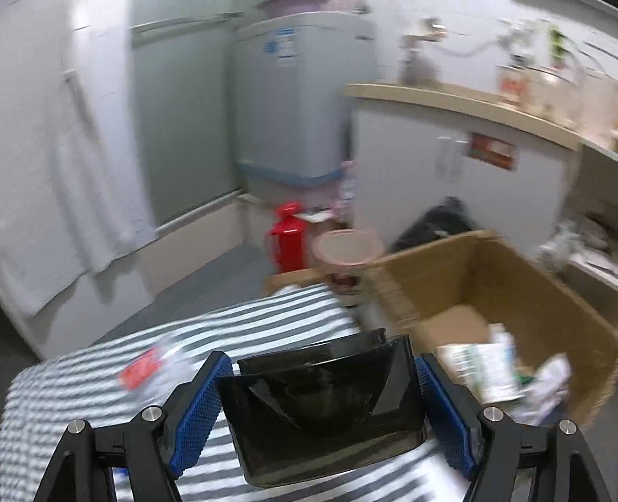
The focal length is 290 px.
estimated depth of the red flask at (288,236): 41.1in
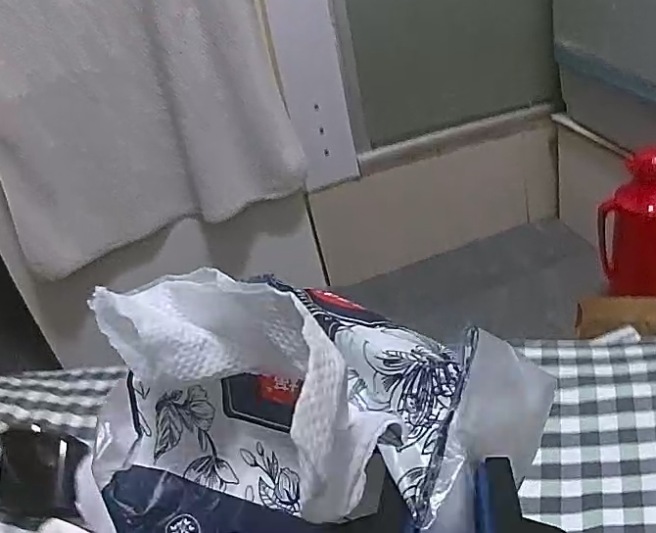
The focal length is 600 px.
estimated depth of the checked tablecloth at (644,443): 10.4in
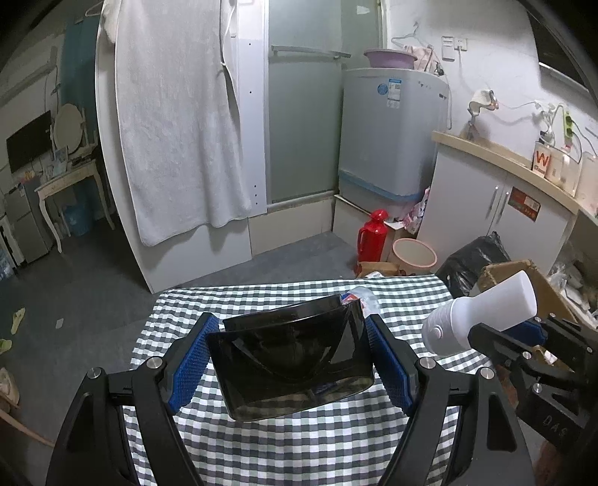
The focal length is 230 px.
estimated depth of the washing machine at (392,150): 35.7in
